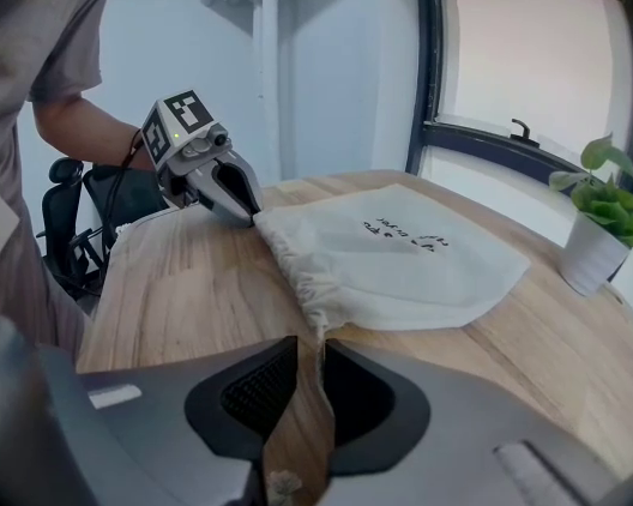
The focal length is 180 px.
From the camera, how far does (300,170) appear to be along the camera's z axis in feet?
3.843

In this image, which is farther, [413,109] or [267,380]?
[413,109]

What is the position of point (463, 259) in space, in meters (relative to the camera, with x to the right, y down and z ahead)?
(0.143, 0.006, 0.148)

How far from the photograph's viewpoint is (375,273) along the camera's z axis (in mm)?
142

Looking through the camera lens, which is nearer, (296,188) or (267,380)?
(267,380)

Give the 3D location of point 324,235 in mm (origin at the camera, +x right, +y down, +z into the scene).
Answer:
(8, -17, 175)

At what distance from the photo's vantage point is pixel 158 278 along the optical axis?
15.8 centimetres

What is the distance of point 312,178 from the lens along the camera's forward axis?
0.445 meters

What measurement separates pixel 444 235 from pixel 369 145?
2.010 feet

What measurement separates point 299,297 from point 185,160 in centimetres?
21.1

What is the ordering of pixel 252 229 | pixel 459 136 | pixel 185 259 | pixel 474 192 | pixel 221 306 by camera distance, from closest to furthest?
pixel 221 306 < pixel 185 259 < pixel 252 229 < pixel 459 136 < pixel 474 192

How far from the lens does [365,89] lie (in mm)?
537

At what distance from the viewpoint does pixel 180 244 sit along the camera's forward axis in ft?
0.692

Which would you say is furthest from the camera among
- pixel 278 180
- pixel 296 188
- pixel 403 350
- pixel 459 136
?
pixel 278 180

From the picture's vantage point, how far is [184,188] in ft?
0.704

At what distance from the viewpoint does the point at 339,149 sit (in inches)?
30.96

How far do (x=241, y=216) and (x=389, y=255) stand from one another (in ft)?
0.587

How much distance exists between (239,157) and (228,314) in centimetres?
22.5

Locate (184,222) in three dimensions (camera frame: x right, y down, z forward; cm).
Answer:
(-22.0, -5.1, 26.0)

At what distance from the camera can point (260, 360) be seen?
2.92 inches

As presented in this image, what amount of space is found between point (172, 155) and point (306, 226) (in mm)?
181

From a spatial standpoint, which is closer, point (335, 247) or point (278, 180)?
point (335, 247)

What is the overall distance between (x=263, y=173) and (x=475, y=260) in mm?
1233
